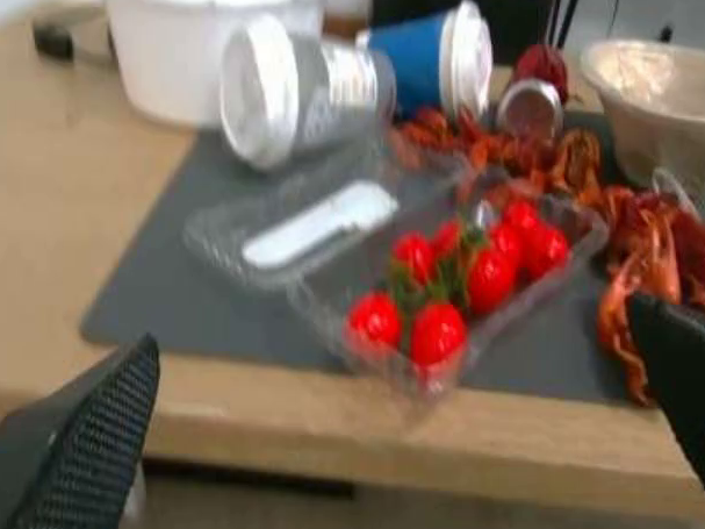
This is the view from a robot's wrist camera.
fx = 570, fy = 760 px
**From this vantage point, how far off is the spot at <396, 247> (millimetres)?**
327 millimetres

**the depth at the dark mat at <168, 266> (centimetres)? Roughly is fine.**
34 centimetres

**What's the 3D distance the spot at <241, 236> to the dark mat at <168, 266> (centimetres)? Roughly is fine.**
5 centimetres

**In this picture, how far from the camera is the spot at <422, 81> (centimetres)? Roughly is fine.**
51 centimetres

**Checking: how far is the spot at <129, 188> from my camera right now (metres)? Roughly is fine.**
0.41 metres

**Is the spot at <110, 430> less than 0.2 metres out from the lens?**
yep

